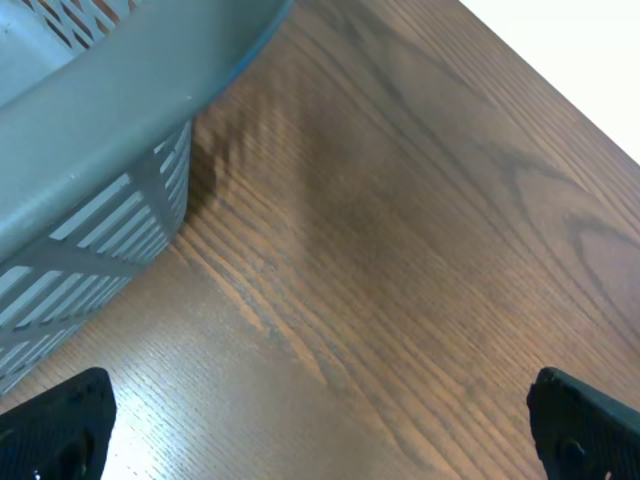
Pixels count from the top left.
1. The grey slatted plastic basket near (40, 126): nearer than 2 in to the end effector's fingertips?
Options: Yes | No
No
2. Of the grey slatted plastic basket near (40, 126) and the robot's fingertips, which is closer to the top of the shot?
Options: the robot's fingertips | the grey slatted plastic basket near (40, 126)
the grey slatted plastic basket near (40, 126)
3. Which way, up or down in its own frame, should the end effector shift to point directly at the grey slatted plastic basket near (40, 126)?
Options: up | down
up
